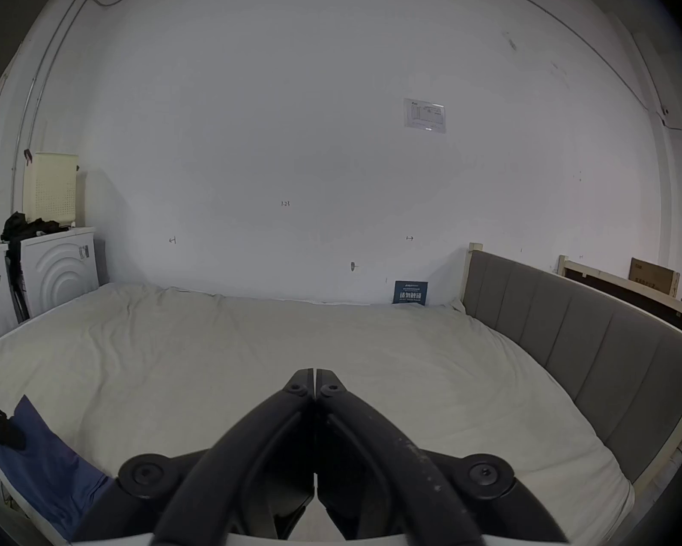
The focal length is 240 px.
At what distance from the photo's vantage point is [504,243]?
119.6 centimetres

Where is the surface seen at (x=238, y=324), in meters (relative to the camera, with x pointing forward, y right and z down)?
(0.830, -0.375, 0.191)

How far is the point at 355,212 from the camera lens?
1.130 metres

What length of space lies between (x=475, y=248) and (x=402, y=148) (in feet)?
1.991

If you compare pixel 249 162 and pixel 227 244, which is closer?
pixel 249 162

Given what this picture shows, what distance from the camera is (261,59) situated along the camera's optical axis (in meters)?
0.903

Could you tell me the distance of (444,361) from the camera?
0.681 m

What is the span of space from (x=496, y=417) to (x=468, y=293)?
74.6 centimetres

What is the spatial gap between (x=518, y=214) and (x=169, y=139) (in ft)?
6.636

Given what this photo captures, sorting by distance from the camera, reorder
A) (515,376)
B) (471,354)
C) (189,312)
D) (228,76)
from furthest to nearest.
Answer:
(228,76)
(189,312)
(471,354)
(515,376)

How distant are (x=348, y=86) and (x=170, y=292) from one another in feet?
4.500

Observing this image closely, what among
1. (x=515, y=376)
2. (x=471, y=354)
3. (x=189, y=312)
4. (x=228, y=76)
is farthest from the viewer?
(x=228, y=76)

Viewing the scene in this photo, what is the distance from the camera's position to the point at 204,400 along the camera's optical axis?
1.453 ft

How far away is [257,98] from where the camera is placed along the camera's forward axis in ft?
3.161

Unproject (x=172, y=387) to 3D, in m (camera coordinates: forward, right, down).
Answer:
(0.452, -0.400, 0.283)

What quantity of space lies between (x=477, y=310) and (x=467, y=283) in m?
0.167

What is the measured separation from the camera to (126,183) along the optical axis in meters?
1.008

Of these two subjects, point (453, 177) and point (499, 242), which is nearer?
point (453, 177)

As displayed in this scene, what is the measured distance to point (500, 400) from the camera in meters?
0.478

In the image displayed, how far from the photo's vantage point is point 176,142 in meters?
0.984

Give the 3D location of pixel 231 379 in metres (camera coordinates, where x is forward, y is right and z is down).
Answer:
(0.536, -0.271, 0.271)

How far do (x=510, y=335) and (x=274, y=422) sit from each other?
0.942 m
